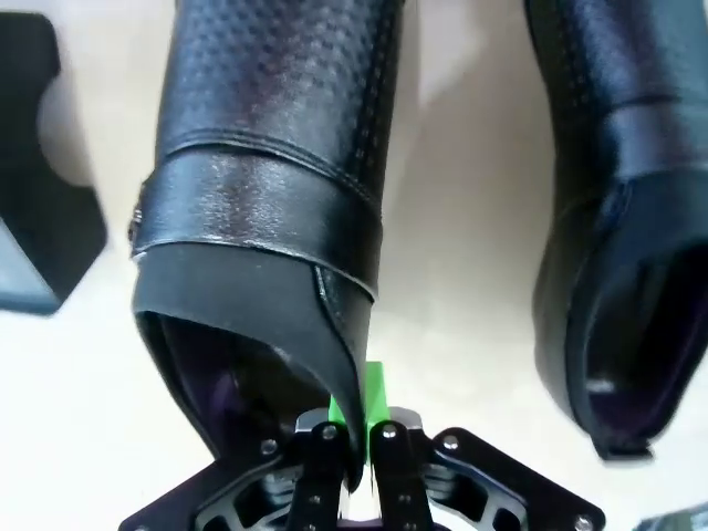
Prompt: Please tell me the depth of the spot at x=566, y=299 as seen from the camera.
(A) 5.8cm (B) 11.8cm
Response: (B) 11.8cm

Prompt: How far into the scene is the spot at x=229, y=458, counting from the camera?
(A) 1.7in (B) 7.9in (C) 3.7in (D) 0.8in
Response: (C) 3.7in

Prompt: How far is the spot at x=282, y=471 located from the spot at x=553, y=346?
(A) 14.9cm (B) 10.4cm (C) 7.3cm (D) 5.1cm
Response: (B) 10.4cm

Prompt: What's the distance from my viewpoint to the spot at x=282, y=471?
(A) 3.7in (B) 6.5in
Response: (A) 3.7in

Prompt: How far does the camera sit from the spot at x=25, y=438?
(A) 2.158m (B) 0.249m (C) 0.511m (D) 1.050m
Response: (C) 0.511m

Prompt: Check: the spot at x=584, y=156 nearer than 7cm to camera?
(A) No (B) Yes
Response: (A) No

